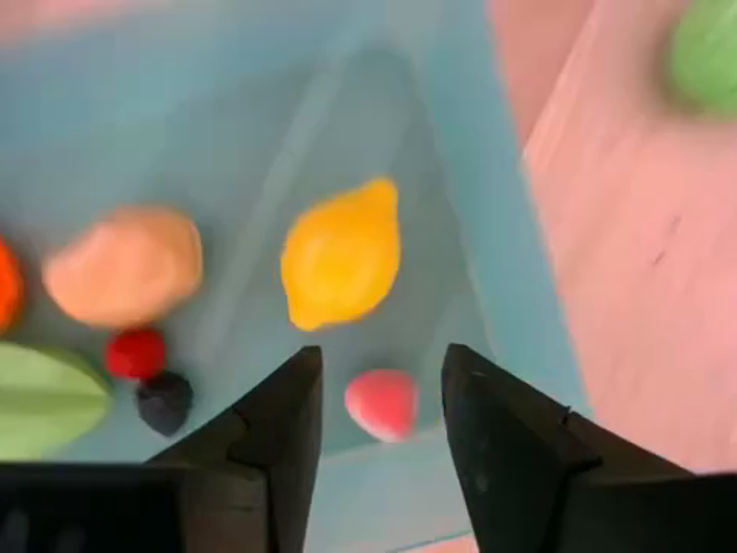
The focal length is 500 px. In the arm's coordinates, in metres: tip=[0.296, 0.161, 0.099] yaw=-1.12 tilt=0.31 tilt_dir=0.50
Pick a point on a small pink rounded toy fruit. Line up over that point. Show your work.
Small pink rounded toy fruit: pixel (383, 390)
Spot straight below the gripper: (369, 315)
Gap right in the image ≈ 0.006 m
Gap up in the image ≈ -0.029 m
Image right, in the arm's axes = (cos(yaw), sin(yaw)) = (cos(-1.12), sin(-1.12)) = (0.436, -0.900)
Image up, in the arm's axes = (-sin(yaw), cos(yaw)) = (0.900, 0.436)
Move = gap right × image right + gap up × image up = 0.006 × (0.436, -0.900) + (-0.029) × (0.900, 0.436) = (-0.023, -0.018) m
Target = tip + move = (0.296, 0.161) + (-0.023, -0.018) = (0.273, 0.143) m
Distance to move = √((-0.023)² + (-0.018)²) = 0.029 m
Lined up before moving (within 0.02 m)? 0.029 ≥ 0.02, so no
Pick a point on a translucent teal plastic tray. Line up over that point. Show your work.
Translucent teal plastic tray: pixel (224, 108)
Spot straight below the gripper: (369, 315)
Gap right in the image ≈ -0.061 m
Gap up in the image ≈ 0.088 m
Image right, in the arm's axes = (cos(yaw), sin(yaw)) = (cos(-1.12), sin(-1.12)) = (0.436, -0.900)
Image up, in the arm's axes = (-sin(yaw), cos(yaw)) = (0.900, 0.436)
Move = gap right × image right + gap up × image up = -0.061 × (0.436, -0.900) + 0.088 × (0.900, 0.436) = (0.053, 0.093) m
Target = tip + move = (0.296, 0.161) + (0.053, 0.093) = (0.349, 0.254) m
Distance to move = √(0.053² + 0.093²) = 0.107 m
Lined up before moving (within 0.02 m)? 0.107 ≥ 0.02, so no
